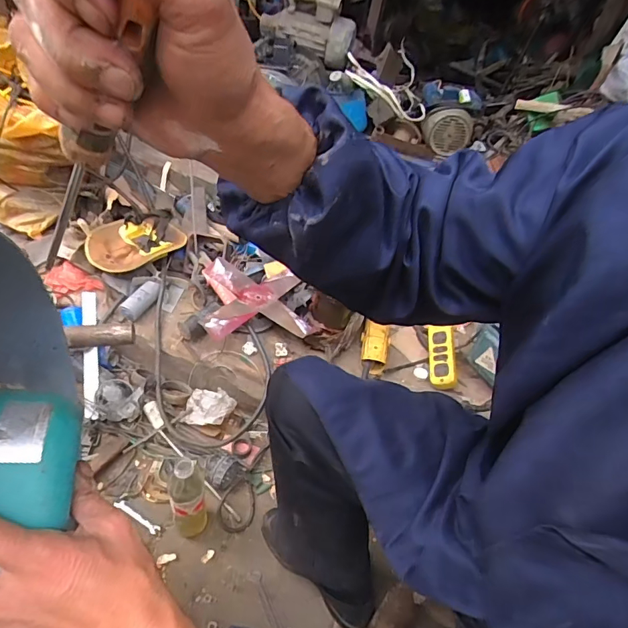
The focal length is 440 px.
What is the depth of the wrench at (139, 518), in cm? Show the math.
Edge pixels: (115, 502), (160, 533)
Physical span across the view ≈ 11.1 cm
Span in pixels = √((160 - 115)² + (533 - 502)²) = 55 px
Distance from the camera = focal length · physical span / span in pixels = 440 · 11.1 / 55 = 88.8 cm
